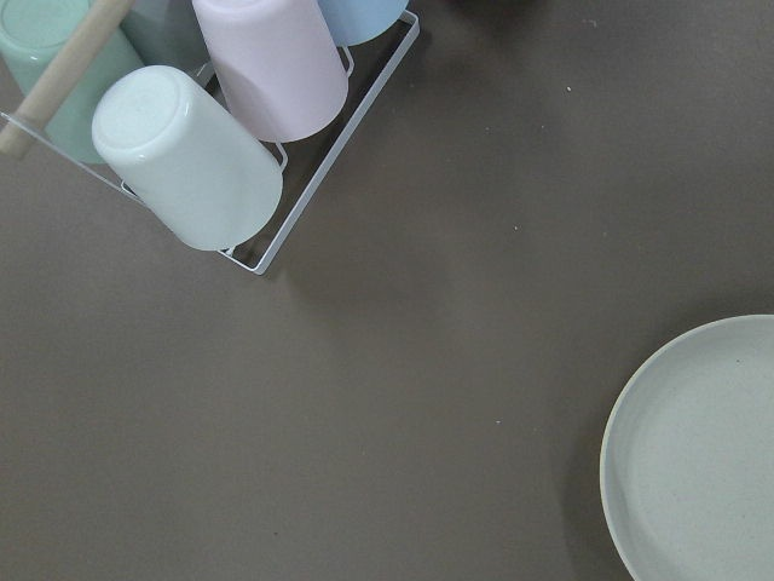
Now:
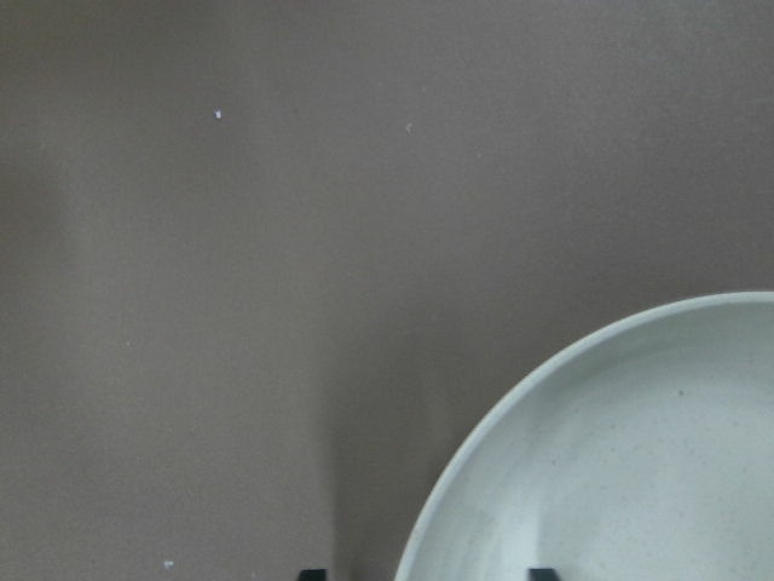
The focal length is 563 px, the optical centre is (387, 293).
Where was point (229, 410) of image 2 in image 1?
[521, 357]
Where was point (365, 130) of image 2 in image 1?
[583, 233]
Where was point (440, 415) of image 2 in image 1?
[619, 365]
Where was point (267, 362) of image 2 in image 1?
[538, 337]
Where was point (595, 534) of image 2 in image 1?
[693, 421]
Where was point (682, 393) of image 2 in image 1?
[738, 360]
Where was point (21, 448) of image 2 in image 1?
[432, 369]
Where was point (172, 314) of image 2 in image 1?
[495, 314]
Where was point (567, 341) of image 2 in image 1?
[681, 334]
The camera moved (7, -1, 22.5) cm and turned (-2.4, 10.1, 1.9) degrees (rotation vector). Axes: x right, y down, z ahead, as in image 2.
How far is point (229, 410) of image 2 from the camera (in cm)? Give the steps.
In image 1: (521, 357)
Lens distortion: small
With the camera's turn undone = (521, 357) rotated by (2.4, -10.1, -1.9) degrees = (421, 329)
Shift in x = 421 − 229 = 192 px
Pixels from centre = 421 − 387 = 34 px
Depth = (focal length × move right − pixels from centre × move ahead) ÷ shift = (563 × 7 − 34 × 22.5) ÷ 192 = (3941 − 765) ÷ 192 = 3176 ÷ 192 = 16.5 cm
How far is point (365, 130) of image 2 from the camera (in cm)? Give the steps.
In image 1: (583, 233)
Lens distortion: small
With the camera's turn undone = (583, 233) rotated by (2.4, -10.1, -1.9) degrees = (476, 207)
Shift in x = 476 − 365 = 111 px
Pixels from centre = 476 − 387 = 89 px
Depth = (focal length × move right − pixels from centre × move ahead) ÷ shift = (563 × 7 − 89 × 22.5) ÷ 111 = (3941 − 2002.5) ÷ 111 = 1938.5 ÷ 111 = 17.5 cm
